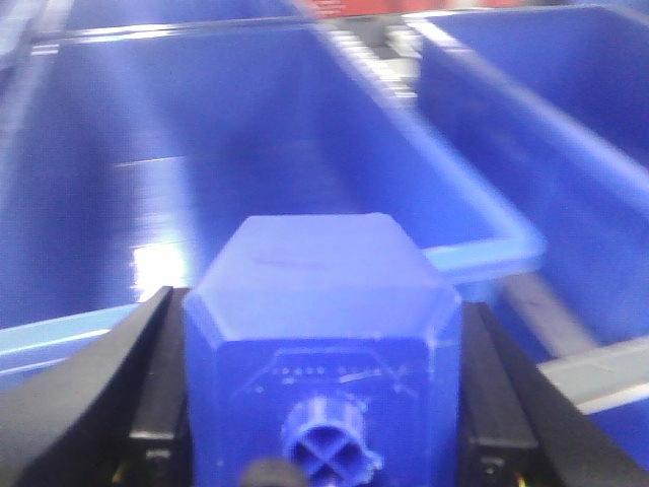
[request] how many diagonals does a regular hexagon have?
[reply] nine
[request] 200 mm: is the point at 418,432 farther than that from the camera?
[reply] no
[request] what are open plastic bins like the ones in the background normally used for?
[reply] storing and sorting parts
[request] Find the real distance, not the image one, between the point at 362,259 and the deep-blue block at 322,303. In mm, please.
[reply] 19
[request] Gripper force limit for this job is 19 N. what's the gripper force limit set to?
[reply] 19 N
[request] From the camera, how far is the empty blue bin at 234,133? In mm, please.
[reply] 701
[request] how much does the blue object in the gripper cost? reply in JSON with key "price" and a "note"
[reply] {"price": null, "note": "can't tell the price from a photo"}
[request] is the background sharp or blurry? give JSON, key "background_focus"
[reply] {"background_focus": "blurry"}
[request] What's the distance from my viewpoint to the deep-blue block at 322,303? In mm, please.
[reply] 78
